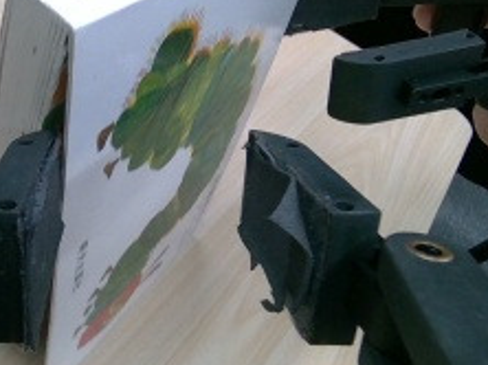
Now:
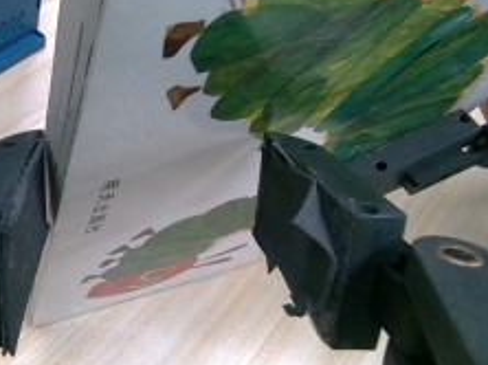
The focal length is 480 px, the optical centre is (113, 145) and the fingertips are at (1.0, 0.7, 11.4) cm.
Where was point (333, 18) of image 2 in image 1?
[173, 85]
